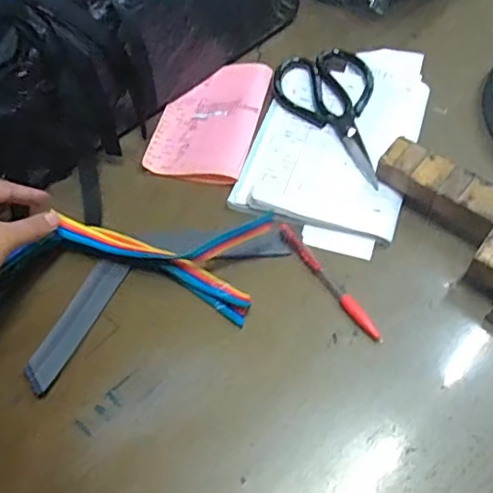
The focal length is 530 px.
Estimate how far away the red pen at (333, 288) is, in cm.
44.5
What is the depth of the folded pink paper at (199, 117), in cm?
53.7
